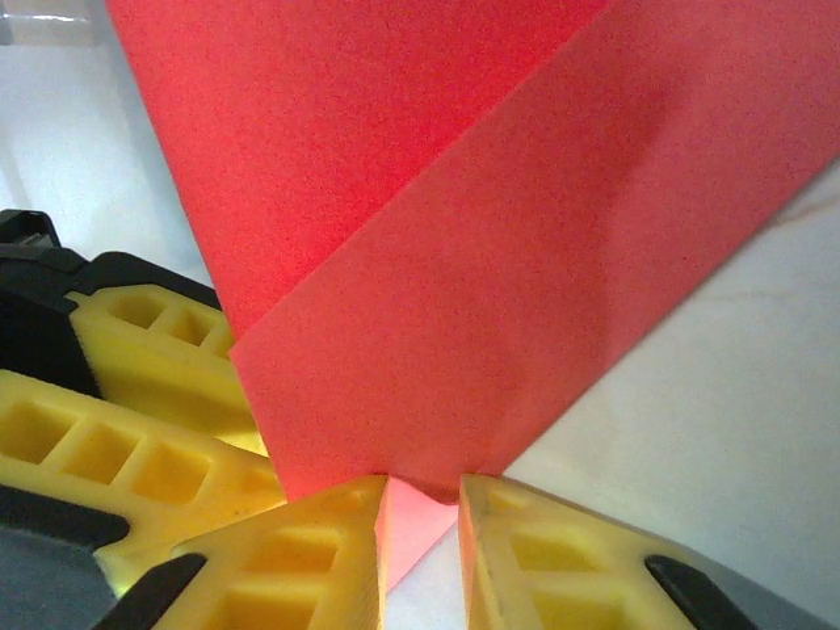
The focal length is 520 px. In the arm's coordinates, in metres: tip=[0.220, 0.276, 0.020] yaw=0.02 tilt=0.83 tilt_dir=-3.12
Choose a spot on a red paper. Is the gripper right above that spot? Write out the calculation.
Red paper: pixel (515, 269)
Where the gripper would land: (424, 499)
Gap right in the picture: about 0.011 m
Gap up in the picture: about 0.047 m
Picture right, in the arm's axes = (cos(yaw), sin(yaw)) = (cos(0.02), sin(0.02)) = (1.000, 0.020)
Picture up, in the arm's axes = (-sin(yaw), cos(yaw)) = (-0.020, 1.000)
Move = gap right * picture right + gap up * picture up = 0.011 * (1.000, 0.020) + 0.047 * (-0.020, 1.000) = (0.010, 0.047) m
Target = tip + move = (0.220, 0.276) + (0.010, 0.047) = (0.230, 0.323) m
Distance to move = sqrt(0.010^2 + 0.047^2) = 0.048 m
Lined up (within 0.02 m)? 0.048 >= 0.02, so no
